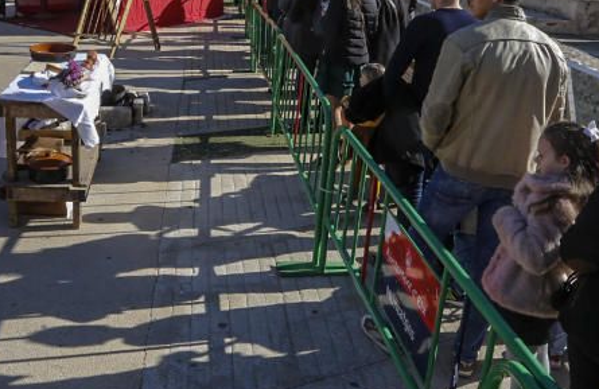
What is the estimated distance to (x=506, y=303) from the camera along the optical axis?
313 cm

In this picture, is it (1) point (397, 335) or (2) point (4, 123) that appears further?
(2) point (4, 123)

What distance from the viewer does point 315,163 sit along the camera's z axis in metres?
6.06

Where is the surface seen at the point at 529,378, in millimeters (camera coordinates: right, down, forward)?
(653, 519, 2284)

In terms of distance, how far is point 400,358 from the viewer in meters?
3.78

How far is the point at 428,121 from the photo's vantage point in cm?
384

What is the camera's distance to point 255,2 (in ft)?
36.8

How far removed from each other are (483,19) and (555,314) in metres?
1.58

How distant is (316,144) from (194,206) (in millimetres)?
1217

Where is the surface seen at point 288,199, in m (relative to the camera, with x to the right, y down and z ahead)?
(-0.11, 0.03, 6.57)

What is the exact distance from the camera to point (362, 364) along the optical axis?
427cm

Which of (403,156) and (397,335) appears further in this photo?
(403,156)

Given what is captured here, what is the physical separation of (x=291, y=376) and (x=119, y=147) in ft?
14.0

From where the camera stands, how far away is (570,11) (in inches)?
1015

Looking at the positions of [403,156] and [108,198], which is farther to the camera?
[108,198]

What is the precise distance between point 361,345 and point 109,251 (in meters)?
2.07

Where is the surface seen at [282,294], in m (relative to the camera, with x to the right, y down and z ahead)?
(-0.13, 0.64, 4.99)

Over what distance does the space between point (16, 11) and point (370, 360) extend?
13208 millimetres

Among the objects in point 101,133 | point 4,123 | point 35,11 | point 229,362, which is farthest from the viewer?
point 35,11

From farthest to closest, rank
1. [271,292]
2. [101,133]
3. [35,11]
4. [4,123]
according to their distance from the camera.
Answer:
[35,11]
[101,133]
[4,123]
[271,292]

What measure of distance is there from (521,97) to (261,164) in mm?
4019

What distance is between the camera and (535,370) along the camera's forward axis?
2.28 metres

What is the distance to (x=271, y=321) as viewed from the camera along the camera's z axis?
467 cm
